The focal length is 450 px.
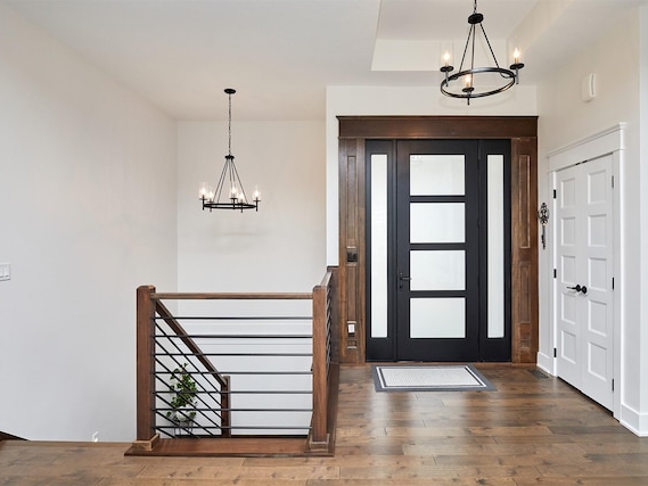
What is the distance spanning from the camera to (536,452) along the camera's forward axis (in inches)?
109

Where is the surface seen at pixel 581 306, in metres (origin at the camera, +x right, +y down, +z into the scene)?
(2.18, 0.54, 3.81)

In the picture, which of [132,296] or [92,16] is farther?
[132,296]

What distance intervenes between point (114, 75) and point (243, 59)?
1.36 m

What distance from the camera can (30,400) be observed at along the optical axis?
3234 millimetres

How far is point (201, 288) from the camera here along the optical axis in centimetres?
619

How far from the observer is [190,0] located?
9.89ft

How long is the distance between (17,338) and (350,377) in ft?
8.84

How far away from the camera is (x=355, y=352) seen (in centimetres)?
471

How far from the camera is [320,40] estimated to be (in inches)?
140

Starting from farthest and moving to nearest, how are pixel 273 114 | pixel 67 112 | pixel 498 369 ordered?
1. pixel 273 114
2. pixel 498 369
3. pixel 67 112

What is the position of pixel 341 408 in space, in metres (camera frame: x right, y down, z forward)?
(0.13, 1.29, 3.54)

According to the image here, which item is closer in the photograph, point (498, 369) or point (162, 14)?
point (162, 14)

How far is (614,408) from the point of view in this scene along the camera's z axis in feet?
10.8

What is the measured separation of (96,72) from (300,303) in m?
3.54

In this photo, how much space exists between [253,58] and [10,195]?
2141 mm

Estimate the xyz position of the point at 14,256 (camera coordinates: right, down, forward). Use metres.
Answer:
(-2.09, 0.09, 3.10)

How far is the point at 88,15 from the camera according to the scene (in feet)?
10.5

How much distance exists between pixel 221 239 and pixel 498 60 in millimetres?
3955

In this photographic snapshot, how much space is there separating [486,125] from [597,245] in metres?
1.71

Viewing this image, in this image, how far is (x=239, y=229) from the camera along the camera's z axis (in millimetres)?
6168

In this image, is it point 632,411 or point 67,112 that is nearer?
point 632,411

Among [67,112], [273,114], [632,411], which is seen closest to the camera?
[632,411]
